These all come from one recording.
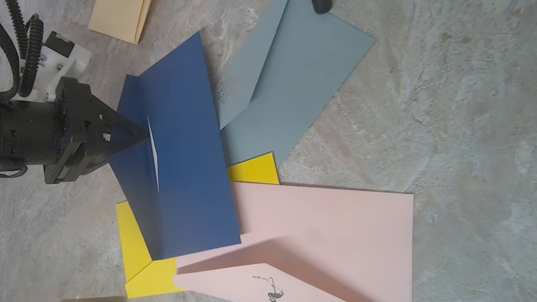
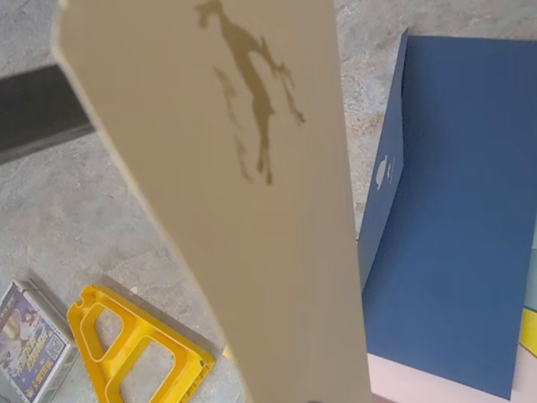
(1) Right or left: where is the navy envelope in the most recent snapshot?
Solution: right
